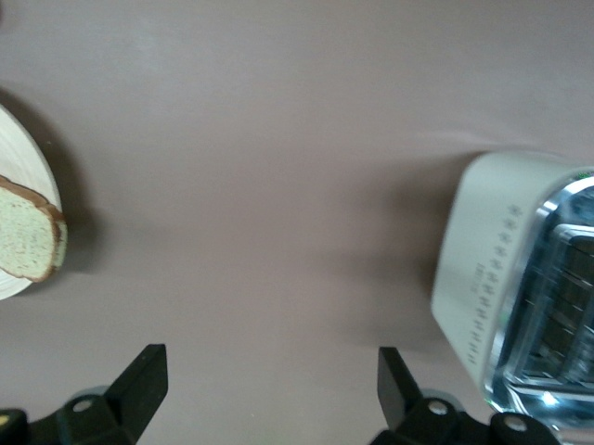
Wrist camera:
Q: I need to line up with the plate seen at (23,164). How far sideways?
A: 322 mm to the left or so.
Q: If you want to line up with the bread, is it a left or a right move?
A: Left, that's it.
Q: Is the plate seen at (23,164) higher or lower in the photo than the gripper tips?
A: In the photo, the plate seen at (23,164) appears higher than the gripper tips.
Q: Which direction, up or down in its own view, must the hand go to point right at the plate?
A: It's up.
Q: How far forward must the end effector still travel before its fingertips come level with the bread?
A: The bread is 276 mm ahead.
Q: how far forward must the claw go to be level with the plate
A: Approx. 286 mm.
